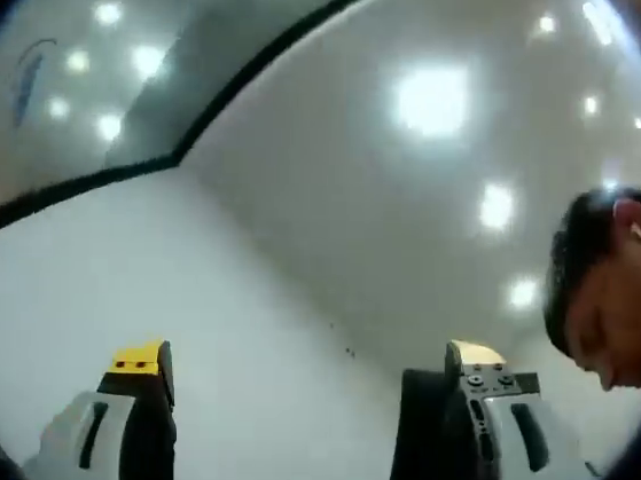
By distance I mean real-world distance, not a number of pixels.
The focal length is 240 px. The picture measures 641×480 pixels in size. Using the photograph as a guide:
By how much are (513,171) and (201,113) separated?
1527 mm

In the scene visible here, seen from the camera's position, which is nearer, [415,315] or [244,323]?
[244,323]

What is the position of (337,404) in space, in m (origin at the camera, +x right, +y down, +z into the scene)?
(0.093, 0.836, 1.025)

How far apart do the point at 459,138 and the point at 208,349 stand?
1.333 m

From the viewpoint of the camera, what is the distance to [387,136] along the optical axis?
982 mm

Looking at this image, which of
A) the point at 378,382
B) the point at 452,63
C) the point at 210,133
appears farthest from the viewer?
the point at 378,382

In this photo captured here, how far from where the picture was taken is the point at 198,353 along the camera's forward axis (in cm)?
70.3

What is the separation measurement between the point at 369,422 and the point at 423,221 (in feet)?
3.754

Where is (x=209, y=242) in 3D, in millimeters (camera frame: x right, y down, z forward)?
(-540, 12, 1097)

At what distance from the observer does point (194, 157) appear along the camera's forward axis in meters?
1.223

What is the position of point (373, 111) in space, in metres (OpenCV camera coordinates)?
(0.238, -0.569, 0.957)

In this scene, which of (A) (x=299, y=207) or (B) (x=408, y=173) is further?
(A) (x=299, y=207)

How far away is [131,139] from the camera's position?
2.183 feet

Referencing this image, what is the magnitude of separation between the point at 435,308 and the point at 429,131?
2.940ft

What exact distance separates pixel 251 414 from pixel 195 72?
129.2cm

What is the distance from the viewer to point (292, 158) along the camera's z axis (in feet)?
3.705

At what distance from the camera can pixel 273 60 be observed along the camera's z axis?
3.134 feet

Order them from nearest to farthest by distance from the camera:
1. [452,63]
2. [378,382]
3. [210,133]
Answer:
[452,63], [210,133], [378,382]

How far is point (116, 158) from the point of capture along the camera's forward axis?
66.3 cm

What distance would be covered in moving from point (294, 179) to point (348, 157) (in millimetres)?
286

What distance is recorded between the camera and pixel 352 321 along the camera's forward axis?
1344mm

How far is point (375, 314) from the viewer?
1.289 m

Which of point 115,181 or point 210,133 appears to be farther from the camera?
point 210,133
